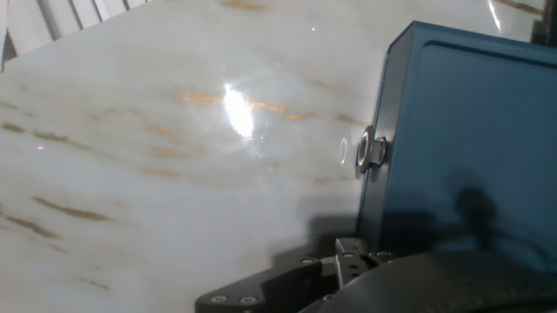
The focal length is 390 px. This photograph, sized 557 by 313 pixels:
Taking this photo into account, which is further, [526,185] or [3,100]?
[3,100]

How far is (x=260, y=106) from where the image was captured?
36.9 centimetres

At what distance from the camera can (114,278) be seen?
36.1 centimetres

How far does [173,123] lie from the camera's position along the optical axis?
366 millimetres

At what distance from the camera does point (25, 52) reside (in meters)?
0.36

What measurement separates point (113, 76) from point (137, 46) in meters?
0.04

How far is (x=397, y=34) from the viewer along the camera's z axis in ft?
1.23

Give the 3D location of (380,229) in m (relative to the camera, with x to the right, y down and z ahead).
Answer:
(0.072, 0.053, 0.295)

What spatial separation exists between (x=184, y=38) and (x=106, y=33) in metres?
0.07

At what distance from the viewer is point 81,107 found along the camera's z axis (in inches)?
14.29

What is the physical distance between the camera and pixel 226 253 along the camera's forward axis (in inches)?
14.35

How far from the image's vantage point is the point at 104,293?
36.0cm

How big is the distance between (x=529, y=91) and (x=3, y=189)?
0.46 meters

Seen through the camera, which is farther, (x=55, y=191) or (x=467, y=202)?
(x=55, y=191)

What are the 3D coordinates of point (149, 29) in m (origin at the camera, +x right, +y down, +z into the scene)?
(-0.125, -0.120, 0.366)

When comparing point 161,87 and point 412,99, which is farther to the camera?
point 161,87

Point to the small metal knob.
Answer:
[370,152]

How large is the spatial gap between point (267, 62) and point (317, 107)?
6.3 centimetres
